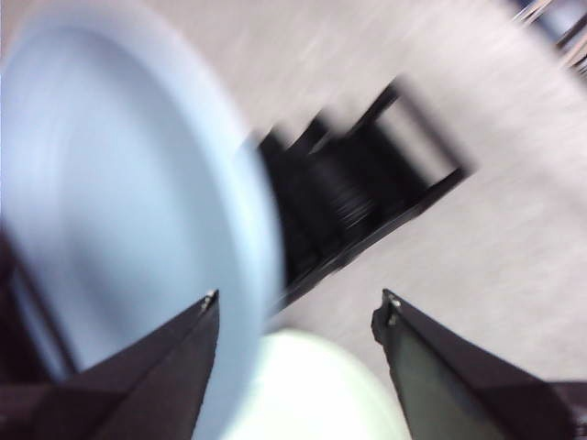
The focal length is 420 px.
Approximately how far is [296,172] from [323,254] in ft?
0.210

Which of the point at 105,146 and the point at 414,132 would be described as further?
the point at 414,132

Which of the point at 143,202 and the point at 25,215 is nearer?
the point at 143,202

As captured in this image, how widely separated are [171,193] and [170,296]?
0.054 m

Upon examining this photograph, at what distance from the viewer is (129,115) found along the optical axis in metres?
0.190

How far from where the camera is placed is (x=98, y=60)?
0.610 ft

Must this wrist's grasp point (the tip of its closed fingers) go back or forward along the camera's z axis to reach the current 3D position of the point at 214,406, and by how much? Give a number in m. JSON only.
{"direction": "forward", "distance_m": 0.051}

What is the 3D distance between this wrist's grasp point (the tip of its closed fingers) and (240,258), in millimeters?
32

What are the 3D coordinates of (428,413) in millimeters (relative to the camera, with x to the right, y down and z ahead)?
(30, 45, 97)

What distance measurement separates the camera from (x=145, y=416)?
0.271 ft

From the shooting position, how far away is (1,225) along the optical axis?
21.5 centimetres

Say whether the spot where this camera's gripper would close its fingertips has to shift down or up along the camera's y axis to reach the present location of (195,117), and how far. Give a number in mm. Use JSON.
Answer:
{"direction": "up", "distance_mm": 69}

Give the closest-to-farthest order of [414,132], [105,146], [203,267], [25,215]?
[203,267] < [105,146] < [25,215] < [414,132]

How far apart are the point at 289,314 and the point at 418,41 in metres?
0.474

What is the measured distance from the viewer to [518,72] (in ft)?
2.257

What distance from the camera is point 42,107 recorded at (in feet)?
0.687

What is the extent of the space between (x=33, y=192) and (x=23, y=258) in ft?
0.145

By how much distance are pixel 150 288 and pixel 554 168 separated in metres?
0.581

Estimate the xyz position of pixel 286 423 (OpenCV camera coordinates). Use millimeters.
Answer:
(-10, 142, 292)

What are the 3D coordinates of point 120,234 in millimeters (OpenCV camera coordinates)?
(-94, 7, 218)

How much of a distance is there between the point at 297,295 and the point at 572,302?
0.335 m

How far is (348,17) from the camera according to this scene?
1.866 ft

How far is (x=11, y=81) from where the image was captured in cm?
20.0

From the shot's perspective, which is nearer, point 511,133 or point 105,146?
point 105,146

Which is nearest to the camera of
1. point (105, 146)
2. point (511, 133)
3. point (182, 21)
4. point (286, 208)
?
point (105, 146)

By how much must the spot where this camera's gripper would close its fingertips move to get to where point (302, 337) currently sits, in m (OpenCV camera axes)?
(0.000, 0.056, 0.180)

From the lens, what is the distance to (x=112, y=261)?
0.747 ft
